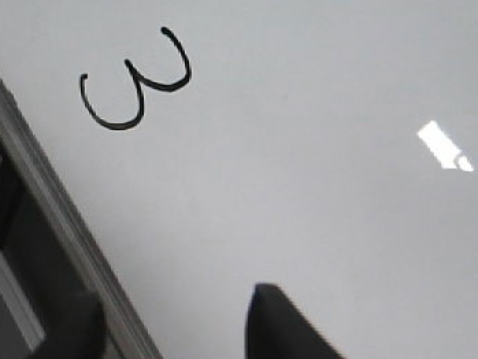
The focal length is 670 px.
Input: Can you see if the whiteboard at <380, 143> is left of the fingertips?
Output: No.
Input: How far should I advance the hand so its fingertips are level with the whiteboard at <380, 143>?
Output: 175 mm.
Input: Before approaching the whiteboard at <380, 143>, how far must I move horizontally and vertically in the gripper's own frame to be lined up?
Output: Right: 87 mm / down: 26 mm.
